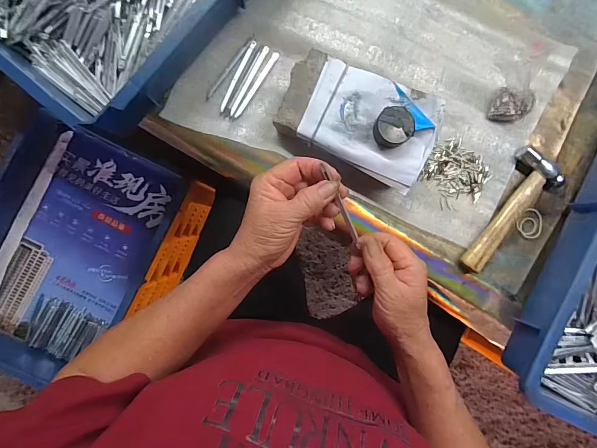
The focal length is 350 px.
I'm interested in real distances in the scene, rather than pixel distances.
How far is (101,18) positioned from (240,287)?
0.31m

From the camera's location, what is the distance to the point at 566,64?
0.40m

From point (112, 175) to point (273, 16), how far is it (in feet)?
1.41

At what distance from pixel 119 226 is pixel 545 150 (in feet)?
2.20

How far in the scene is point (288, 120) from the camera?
1.219 feet

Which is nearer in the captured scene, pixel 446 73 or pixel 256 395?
pixel 256 395

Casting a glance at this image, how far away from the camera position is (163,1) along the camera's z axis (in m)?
0.38

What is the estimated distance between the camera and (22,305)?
25.21 inches

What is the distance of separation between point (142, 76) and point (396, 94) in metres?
0.25

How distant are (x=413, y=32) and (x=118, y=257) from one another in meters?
0.60

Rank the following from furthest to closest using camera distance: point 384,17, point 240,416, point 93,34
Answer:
1. point 384,17
2. point 93,34
3. point 240,416

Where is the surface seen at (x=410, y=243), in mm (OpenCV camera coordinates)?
(133, 23, 418)

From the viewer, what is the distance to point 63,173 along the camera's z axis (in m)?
0.65

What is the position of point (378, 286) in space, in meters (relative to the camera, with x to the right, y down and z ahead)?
(0.072, 0.057, 0.319)

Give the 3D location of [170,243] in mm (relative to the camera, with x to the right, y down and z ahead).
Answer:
(-264, 41, 734)

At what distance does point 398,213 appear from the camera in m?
0.41

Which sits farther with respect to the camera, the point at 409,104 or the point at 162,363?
the point at 409,104

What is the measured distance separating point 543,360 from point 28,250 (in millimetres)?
785

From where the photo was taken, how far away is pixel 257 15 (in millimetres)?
402

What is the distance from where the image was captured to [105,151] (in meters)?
0.65

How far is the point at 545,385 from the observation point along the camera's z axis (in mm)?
375

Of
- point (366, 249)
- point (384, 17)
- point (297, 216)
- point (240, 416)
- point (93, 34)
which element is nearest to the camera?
point (240, 416)

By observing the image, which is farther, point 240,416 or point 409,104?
point 409,104
